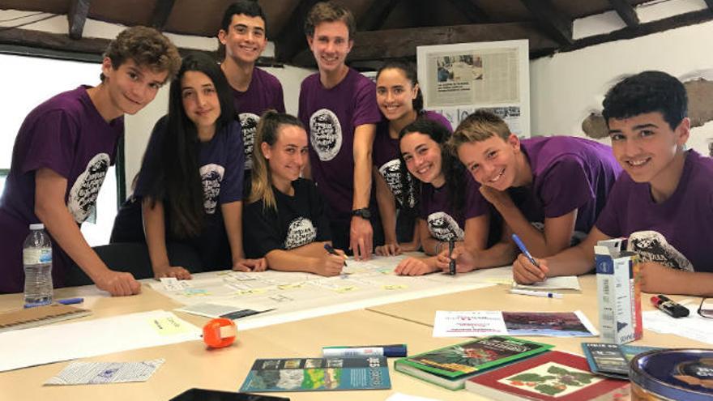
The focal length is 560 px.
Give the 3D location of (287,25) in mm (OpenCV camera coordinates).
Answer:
(-667, -1685, 5387)

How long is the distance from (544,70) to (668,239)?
3925mm

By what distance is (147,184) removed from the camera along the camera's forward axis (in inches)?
79.0

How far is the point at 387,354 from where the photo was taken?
3.22ft

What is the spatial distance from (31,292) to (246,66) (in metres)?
1.30

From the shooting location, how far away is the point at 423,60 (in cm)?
515

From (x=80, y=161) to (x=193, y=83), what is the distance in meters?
0.52

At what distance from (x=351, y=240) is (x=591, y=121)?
129 inches

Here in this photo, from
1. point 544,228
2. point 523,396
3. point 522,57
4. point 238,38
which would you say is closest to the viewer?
point 523,396

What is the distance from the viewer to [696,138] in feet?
13.7

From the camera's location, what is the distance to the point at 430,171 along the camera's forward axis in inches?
86.7

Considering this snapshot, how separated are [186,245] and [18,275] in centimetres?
63

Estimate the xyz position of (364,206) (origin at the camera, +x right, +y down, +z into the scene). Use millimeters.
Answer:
(32, 24, 2346)

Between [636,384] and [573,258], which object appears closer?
[636,384]

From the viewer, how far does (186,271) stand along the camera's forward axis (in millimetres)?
1916

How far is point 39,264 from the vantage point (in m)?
1.53

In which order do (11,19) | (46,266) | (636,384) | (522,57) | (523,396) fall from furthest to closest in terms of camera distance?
(522,57), (11,19), (46,266), (523,396), (636,384)

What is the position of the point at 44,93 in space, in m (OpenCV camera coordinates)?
(-2.50, -0.86, 4.48)

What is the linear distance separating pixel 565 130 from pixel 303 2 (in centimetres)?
263

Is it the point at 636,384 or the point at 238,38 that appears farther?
the point at 238,38

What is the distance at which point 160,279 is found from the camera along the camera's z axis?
1835mm

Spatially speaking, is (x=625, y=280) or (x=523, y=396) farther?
(x=625, y=280)

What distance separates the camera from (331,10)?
8.37ft
